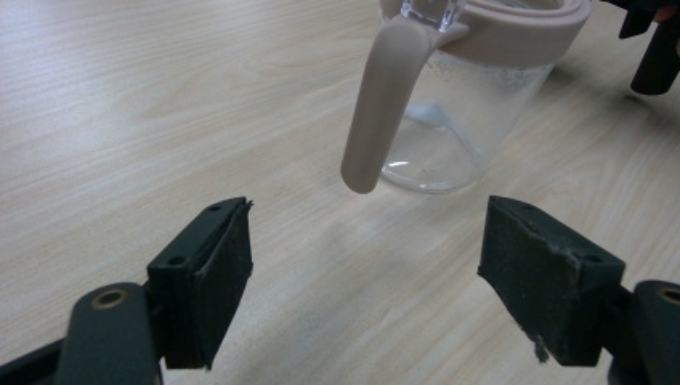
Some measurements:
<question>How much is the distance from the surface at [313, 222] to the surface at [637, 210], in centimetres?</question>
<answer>18.6</answer>
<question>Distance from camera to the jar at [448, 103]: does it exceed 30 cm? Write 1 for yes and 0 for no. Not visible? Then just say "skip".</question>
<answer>0.</answer>
